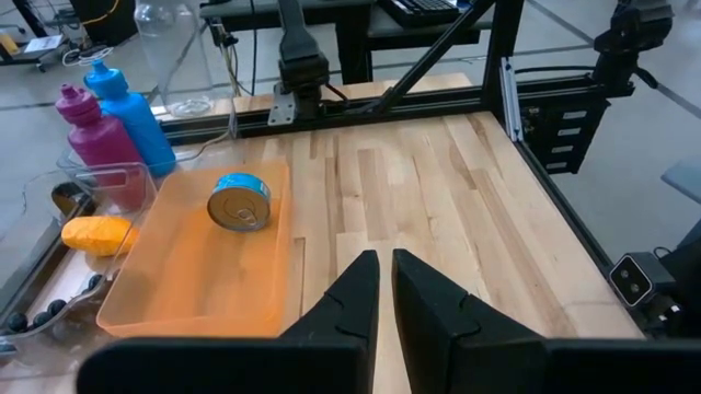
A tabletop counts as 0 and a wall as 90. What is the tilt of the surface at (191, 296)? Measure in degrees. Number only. 2
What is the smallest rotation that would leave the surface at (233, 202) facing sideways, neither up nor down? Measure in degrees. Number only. 2
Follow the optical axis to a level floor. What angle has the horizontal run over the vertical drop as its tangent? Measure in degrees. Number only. 47
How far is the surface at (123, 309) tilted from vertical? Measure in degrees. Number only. 1
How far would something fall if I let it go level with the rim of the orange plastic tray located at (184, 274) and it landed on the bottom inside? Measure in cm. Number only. 6.4
